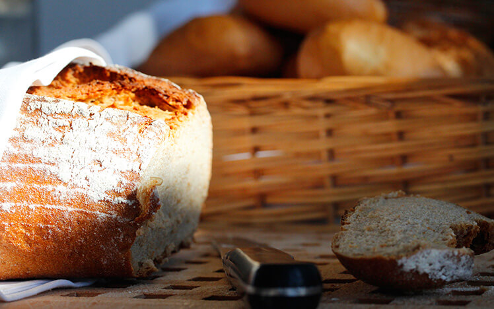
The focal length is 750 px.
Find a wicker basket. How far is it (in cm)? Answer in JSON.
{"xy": [345, 145], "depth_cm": 73.6}
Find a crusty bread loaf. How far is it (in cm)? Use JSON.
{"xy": [364, 53], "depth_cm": 73.5}
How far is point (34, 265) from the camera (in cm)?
48.4
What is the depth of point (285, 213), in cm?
74.7
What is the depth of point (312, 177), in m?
0.743
